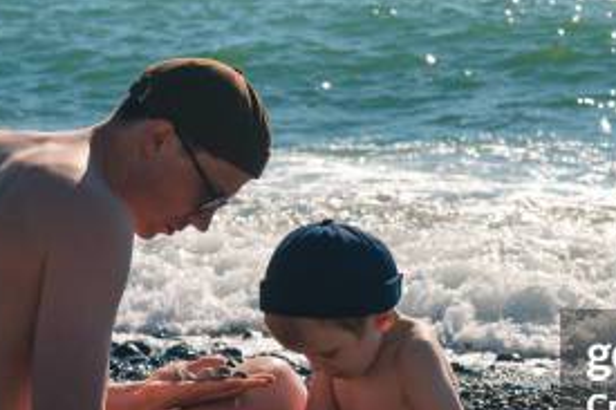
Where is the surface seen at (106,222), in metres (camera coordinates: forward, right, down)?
(3.71, -0.46, 0.04)

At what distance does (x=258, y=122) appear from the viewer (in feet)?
13.0

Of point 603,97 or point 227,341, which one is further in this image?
point 603,97

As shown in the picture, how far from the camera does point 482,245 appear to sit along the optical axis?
9.58 m

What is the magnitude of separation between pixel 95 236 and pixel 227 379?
41.4 inches

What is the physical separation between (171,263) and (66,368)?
5.61 m

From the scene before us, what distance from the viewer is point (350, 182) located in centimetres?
1238

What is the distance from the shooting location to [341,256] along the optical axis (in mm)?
4087

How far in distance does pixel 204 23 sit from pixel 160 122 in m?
18.4

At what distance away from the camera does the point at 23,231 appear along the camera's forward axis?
12.3 ft

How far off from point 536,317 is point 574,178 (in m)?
4.21

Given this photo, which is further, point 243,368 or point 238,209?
point 238,209

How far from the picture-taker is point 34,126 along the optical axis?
52.0ft

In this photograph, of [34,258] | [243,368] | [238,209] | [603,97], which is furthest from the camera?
[603,97]

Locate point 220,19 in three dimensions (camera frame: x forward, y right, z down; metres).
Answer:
(22.47, -1.20, -2.58)

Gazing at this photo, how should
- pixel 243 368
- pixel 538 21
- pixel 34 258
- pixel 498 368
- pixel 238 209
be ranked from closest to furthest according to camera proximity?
pixel 34 258 < pixel 243 368 < pixel 498 368 < pixel 238 209 < pixel 538 21

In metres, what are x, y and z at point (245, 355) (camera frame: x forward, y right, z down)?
(7.79, -0.30, 0.72)

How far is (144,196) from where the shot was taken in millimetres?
3933

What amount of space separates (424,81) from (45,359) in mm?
13961

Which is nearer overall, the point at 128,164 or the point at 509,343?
the point at 128,164

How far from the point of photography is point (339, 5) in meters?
22.6

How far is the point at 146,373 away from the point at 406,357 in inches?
127

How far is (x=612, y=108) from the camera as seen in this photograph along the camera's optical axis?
15813 millimetres
